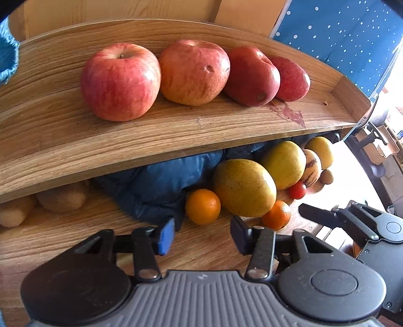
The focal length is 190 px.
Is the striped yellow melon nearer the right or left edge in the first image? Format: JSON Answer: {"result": "right"}
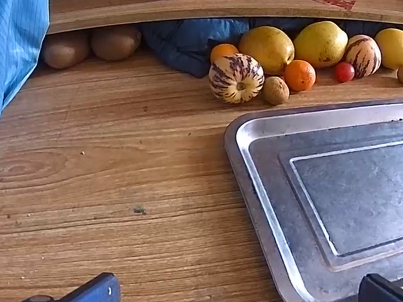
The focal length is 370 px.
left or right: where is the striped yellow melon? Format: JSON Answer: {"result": "right"}
